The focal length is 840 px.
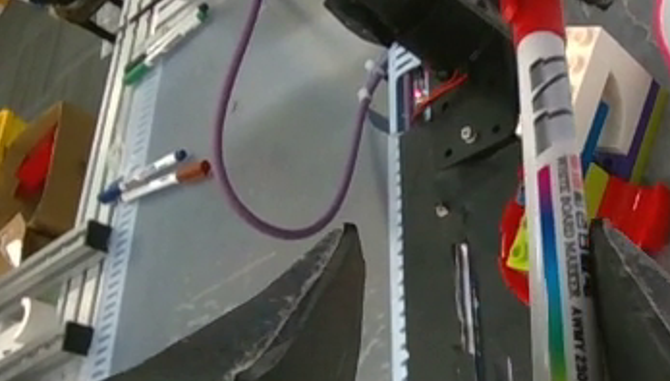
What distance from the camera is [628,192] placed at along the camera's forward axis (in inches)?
16.56

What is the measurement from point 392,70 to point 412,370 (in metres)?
0.25

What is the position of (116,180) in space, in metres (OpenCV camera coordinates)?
(-0.221, -0.011, 0.923)

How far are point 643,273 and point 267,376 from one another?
0.174 ft

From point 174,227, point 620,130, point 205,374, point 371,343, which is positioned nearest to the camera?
point 205,374

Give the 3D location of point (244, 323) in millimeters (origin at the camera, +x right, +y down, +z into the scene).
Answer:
(-10, 16, 103)

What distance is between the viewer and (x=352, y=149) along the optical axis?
2.088 feet

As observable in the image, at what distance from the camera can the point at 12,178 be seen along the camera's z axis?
3.03 m

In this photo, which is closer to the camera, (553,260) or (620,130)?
(553,260)

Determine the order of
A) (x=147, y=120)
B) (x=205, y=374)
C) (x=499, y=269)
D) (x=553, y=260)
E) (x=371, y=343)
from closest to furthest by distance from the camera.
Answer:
(x=205, y=374) < (x=553, y=260) < (x=499, y=269) < (x=371, y=343) < (x=147, y=120)

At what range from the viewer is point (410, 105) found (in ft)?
2.05

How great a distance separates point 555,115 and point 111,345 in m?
0.71

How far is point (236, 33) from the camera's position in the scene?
2.881 ft

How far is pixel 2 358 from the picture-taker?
2.947 ft

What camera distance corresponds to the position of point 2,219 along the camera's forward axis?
9.647 ft

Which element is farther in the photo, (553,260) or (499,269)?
(499,269)

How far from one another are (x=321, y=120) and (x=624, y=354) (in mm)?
606

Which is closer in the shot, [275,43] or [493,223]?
[493,223]

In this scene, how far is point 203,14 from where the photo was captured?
94.0cm

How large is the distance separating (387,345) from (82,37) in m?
3.38

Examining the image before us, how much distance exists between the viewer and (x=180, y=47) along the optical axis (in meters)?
0.96

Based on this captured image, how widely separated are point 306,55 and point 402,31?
9.15 inches

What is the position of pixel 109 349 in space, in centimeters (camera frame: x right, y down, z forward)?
(-19.7, 14.1, 80.4)
